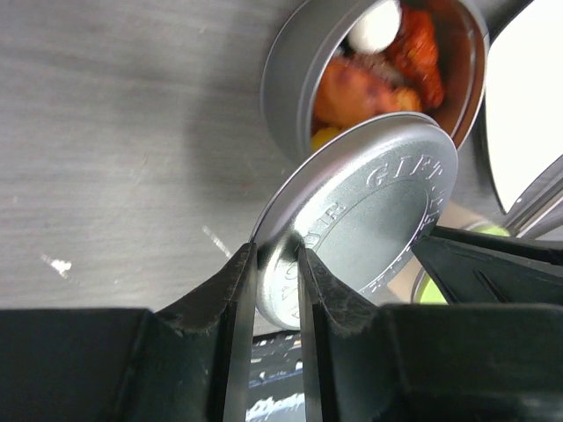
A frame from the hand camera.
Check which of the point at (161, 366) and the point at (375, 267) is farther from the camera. the point at (375, 267)
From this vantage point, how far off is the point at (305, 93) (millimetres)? 183 millimeters
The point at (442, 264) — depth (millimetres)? 204 millimeters
